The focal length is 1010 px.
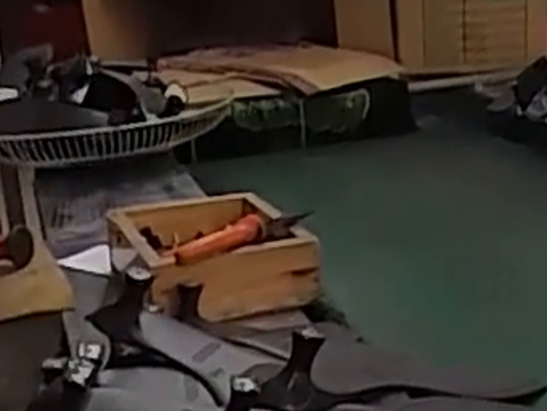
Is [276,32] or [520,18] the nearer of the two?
[520,18]

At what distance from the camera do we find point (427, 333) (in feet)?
3.517

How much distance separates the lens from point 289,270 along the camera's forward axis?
2.890 ft

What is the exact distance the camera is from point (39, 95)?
144.6 cm

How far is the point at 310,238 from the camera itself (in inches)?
34.99

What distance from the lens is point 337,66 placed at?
6.491ft

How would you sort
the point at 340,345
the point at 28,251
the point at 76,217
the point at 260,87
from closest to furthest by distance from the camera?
the point at 340,345 → the point at 28,251 → the point at 76,217 → the point at 260,87

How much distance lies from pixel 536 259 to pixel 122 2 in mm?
1546

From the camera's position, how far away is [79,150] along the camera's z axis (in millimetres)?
1379

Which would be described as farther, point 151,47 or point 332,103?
point 151,47

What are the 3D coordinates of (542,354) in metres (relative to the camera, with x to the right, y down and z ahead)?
(0.285, 0.157, 1.049)

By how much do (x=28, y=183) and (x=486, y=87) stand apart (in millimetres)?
982

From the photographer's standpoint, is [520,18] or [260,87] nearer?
[260,87]

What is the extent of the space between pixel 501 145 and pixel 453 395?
41.10 inches

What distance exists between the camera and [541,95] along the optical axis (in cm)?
168.8

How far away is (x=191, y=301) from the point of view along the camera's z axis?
838 mm

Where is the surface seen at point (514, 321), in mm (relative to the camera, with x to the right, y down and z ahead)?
(260, 126, 1075)

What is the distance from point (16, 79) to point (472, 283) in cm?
76.4

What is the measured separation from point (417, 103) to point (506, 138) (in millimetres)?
387

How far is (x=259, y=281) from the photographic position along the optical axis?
2.870 ft

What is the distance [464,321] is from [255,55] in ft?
3.664

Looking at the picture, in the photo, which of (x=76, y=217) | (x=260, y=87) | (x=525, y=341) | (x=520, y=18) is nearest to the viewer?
(x=525, y=341)

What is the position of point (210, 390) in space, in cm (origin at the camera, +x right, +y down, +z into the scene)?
(-4.1, 12.1, 66.4)
